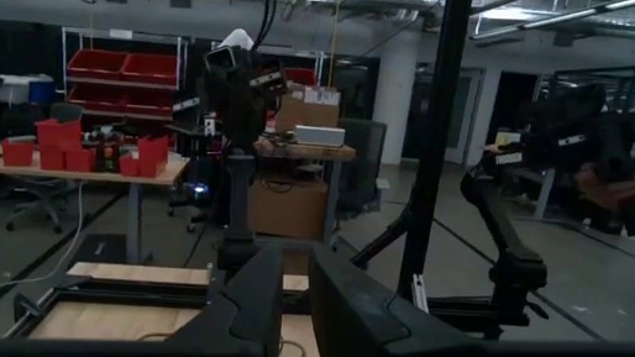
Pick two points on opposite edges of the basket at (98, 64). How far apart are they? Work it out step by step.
True size ≈ 53.1 cm
Opposite edges: (70, 61), (123, 66)
Size in pixels = √((123 − 70)² + (66 − 61)²) = 53 px
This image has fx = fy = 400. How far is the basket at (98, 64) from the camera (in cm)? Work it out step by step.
Depth = focal length × true size ÷ size in pixels = 400 × 53.1 ÷ 53 = 400.8 cm
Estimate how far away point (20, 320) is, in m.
0.72
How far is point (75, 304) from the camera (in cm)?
81.2
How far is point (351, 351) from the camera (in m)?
0.07
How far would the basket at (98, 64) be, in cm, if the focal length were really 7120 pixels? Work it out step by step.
Depth = focal length × true size ÷ size in pixels = 7120 × 53.1 ÷ 53 = 7133.4 cm
